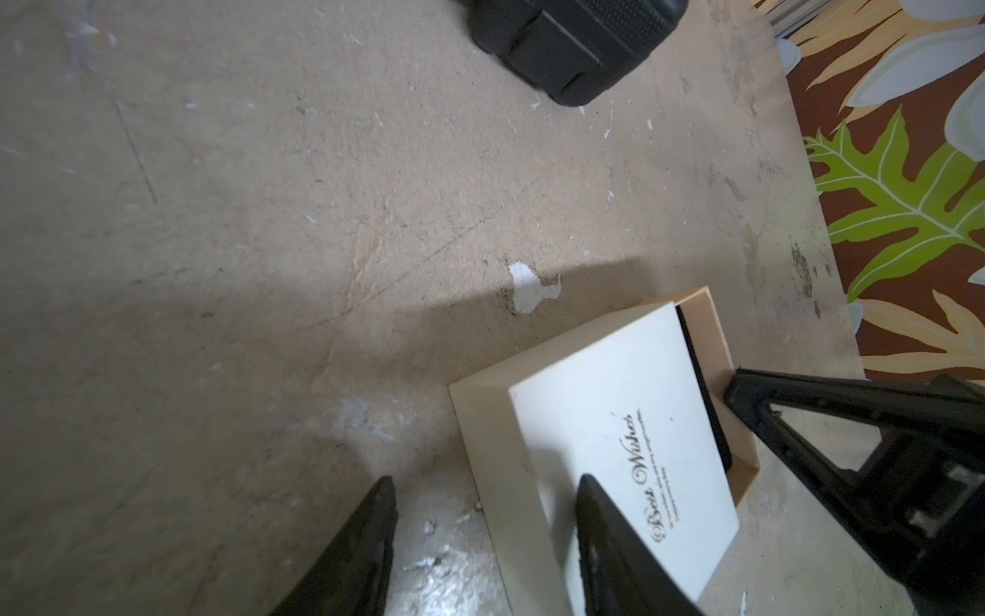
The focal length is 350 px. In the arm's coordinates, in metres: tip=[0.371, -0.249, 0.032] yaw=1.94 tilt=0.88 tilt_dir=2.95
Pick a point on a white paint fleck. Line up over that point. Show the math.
White paint fleck: at (531, 291)
Going straight down, the gripper lands at: (451, 481)
Error right in the picture ≈ 0.036 m
Error up in the picture ≈ 0.066 m
Picture right, in the arm's axes = (cos(yaw), sin(yaw)) = (cos(1.94), sin(1.94)) = (-0.361, 0.933)
Picture up, in the arm's axes = (-sin(yaw), cos(yaw)) = (-0.933, -0.361)
Move = error right * picture right + error up * picture up = 0.036 * (-0.361, 0.933) + 0.066 * (-0.933, -0.361) = (-0.075, 0.010) m
Goal = tip + move = (0.371, -0.249) + (-0.075, 0.010) = (0.296, -0.239) m
Distance to move = sqrt((-0.075)^2 + 0.010^2) = 0.076 m
Lined up before moving (within 0.02 m)? 0.076 >= 0.02, so no
